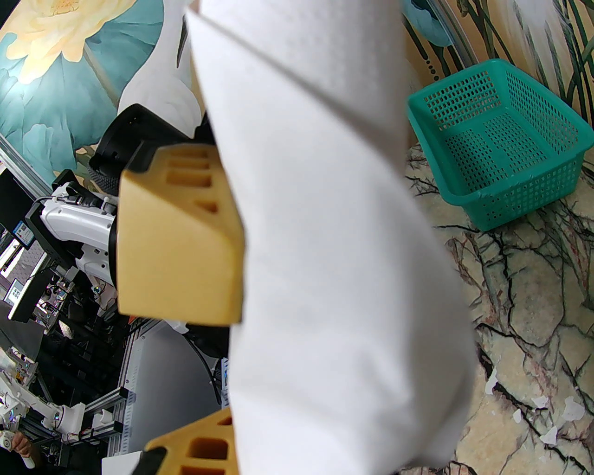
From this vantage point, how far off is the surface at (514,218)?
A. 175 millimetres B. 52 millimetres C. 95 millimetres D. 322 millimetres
D

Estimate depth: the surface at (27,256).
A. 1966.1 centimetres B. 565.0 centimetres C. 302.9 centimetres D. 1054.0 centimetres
C

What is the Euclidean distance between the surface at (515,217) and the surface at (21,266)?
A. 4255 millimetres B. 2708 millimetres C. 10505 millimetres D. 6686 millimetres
A

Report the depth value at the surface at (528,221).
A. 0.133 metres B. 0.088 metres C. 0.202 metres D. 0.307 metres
D

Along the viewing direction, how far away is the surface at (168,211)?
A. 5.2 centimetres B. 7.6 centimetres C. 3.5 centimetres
A

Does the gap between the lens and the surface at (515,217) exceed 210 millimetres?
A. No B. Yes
B

